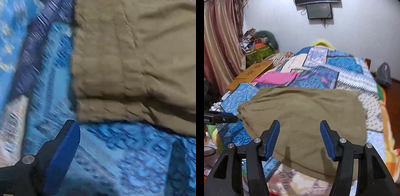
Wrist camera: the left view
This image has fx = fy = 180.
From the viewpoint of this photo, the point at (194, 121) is 14 centimetres away.
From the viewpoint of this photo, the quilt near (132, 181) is 12 centimetres away.
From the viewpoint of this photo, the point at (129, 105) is 14 centimetres away.
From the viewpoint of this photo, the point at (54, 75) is 18 centimetres away.
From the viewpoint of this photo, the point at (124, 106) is 14 centimetres away.
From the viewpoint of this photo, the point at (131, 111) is 14 centimetres away.
